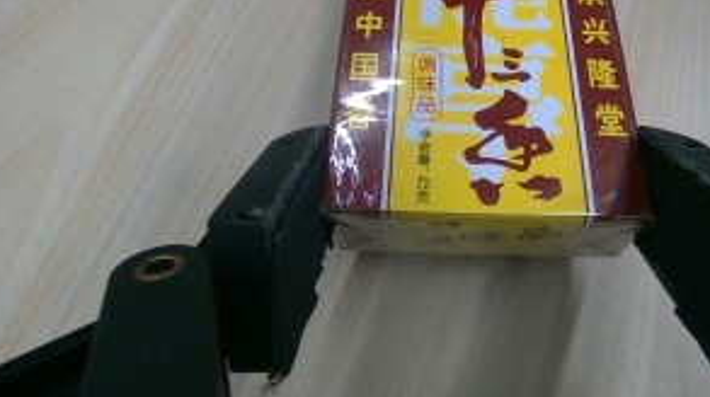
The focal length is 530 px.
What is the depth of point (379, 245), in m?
0.09
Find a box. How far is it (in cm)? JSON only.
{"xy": [483, 158], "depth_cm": 8.2}
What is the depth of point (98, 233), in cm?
12.1
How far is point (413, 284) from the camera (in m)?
0.12
